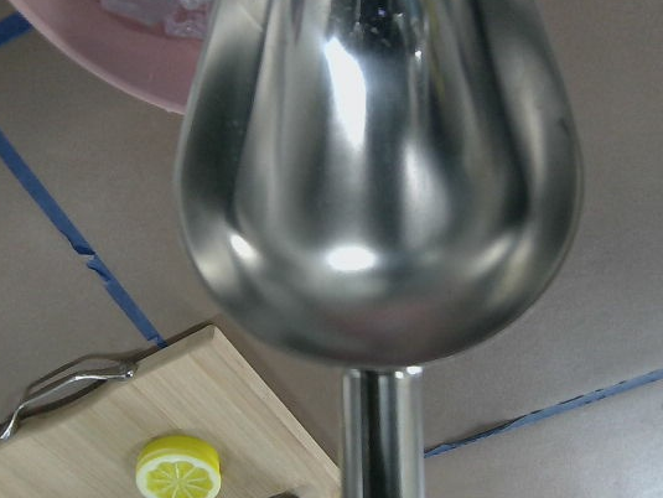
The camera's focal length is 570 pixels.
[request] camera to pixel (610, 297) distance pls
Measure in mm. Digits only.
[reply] 393
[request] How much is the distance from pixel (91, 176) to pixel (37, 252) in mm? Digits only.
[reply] 64
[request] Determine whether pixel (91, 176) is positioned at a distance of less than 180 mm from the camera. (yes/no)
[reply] no
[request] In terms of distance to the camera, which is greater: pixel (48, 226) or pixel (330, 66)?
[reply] pixel (48, 226)
